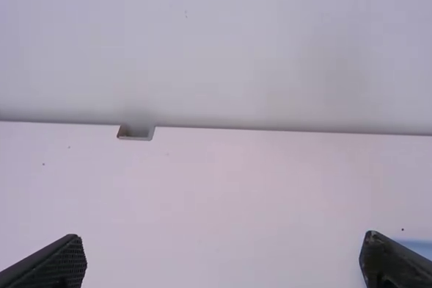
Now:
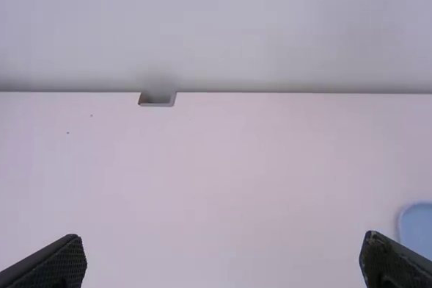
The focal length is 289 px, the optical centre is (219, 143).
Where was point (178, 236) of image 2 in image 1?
[151, 273]
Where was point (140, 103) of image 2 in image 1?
[119, 136]
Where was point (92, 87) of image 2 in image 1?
[72, 118]
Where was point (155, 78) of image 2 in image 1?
[135, 113]
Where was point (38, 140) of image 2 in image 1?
[12, 171]
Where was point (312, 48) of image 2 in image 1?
[284, 90]
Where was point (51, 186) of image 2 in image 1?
[22, 219]
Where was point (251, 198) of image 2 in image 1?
[225, 233]
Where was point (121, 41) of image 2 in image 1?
[103, 77]
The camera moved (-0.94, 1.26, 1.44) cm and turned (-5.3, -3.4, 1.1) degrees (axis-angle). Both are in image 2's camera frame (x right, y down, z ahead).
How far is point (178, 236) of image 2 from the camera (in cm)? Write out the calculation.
In image 1: (151, 273)
Lens distortion: small
With the camera's turn undone = (151, 273) rotated by (5.3, 3.4, -1.1) degrees = (173, 242)
Disparity in y = 242 - 236 = 6 px, too small to triangulate
Depth by eye ~ 37.2 cm
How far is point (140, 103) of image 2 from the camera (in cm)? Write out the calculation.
In image 1: (119, 136)
Lens distortion: small
With the camera's turn undone = (119, 136) rotated by (5.3, 3.4, -1.1) degrees = (137, 111)
Disparity in y = 111 - 103 = 8 px, too small to triangulate
Depth by eye ~ 50.5 cm
